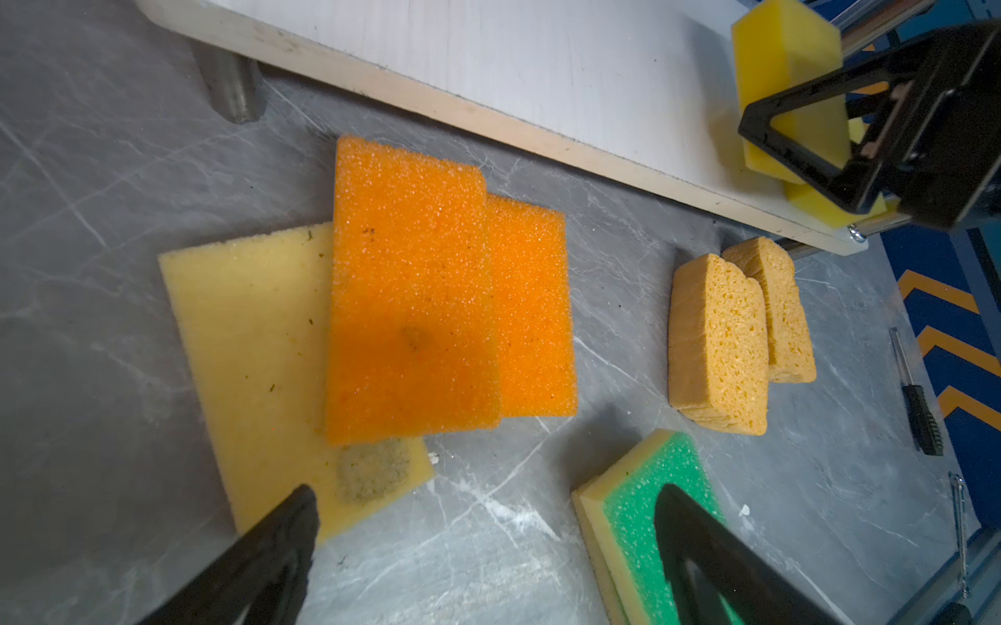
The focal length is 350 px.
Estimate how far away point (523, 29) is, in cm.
17.5
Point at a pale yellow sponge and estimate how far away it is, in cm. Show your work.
Location: (254, 347)
Edges: (255, 235), (344, 531)
Apparent span = √((344 - 255)² + (531 - 235)²) = 309 px
True span ≈ 11.4 cm
Distance = focal length · true span / apparent span = 350 · 11.4 / 309 = 12.9 cm
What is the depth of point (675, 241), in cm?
29.8
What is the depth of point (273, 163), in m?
0.172
